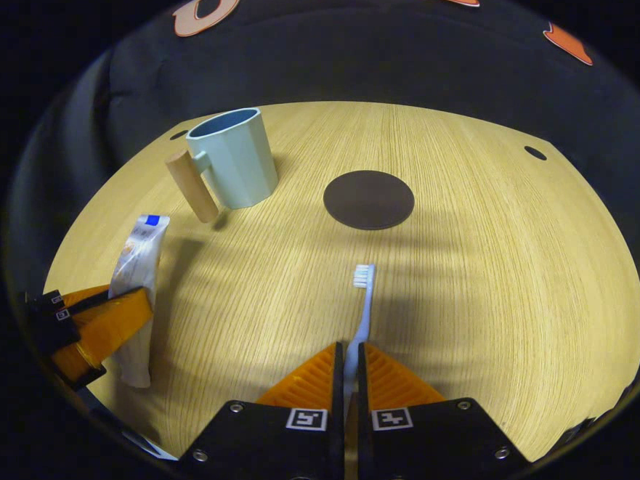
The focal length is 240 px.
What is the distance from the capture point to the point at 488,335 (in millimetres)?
117

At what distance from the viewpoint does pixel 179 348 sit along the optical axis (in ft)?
0.448

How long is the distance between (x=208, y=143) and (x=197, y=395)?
214 millimetres

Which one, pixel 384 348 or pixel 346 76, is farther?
pixel 346 76

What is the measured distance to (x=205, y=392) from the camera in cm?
11.4

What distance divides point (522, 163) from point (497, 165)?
71 millimetres

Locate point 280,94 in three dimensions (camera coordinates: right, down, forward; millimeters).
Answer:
(-105, -389, 447)

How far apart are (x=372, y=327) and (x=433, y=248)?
0.085 metres

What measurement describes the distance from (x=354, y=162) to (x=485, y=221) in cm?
15.8

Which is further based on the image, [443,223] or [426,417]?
[443,223]

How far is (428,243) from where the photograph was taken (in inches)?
6.74

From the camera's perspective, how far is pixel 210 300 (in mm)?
160

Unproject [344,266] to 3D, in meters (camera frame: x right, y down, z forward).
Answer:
(0.018, 0.022, 0.167)

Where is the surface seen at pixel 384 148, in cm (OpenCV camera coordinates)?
(7.8, -13.2, 26.6)

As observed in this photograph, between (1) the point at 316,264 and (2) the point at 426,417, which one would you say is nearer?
(2) the point at 426,417

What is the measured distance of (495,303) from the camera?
130 millimetres

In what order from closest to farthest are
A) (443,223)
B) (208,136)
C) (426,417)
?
(426,417), (208,136), (443,223)

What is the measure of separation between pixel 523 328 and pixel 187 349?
10.02 inches

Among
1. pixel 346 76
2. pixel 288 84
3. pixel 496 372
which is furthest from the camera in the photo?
pixel 288 84

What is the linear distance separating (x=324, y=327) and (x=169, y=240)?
0.185 metres

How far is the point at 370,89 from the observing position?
39.4 centimetres

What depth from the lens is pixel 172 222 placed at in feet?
0.732

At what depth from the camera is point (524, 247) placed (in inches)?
6.09
